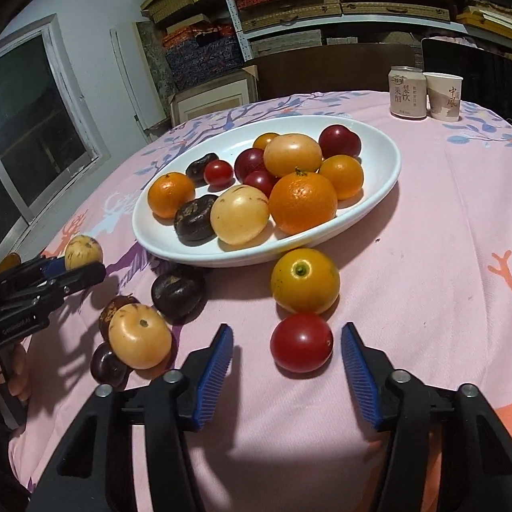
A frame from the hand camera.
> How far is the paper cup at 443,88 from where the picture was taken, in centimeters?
26 centimeters
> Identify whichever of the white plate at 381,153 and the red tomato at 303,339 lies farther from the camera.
The white plate
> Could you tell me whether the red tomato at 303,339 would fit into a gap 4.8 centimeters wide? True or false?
True
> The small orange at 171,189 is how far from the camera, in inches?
8 inches
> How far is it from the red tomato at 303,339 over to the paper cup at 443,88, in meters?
0.43 meters
